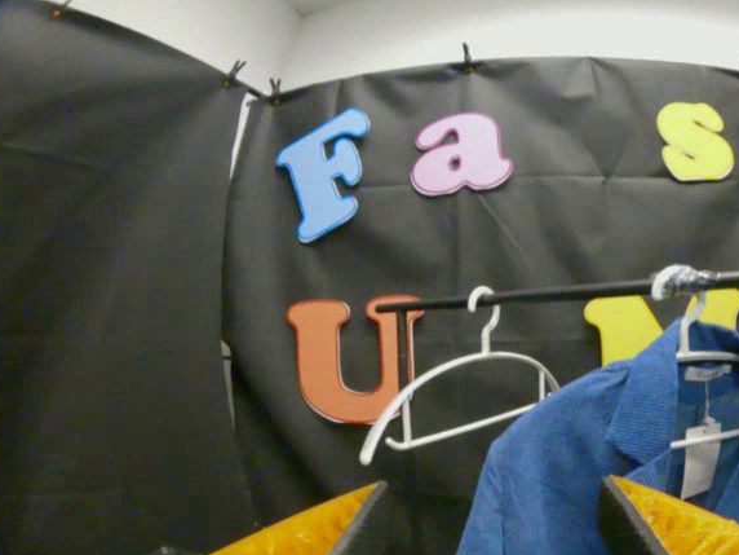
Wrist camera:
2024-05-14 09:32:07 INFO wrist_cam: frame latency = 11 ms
Input: Guess how far point 738,489 is from the lens.
Output: About 8.4 in
Input: Measure point 738,489 to the blue jacket located at 563,519, straight line.
Output: About 7.1 in
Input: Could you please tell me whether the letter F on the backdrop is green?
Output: No, it's blue.
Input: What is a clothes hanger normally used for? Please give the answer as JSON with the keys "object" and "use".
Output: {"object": "clothes hanger", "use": "hanging up clothes"}
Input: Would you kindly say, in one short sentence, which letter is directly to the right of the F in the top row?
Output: The pink letter "a" is to the right of the F.
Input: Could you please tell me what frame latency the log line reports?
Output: 11 ms
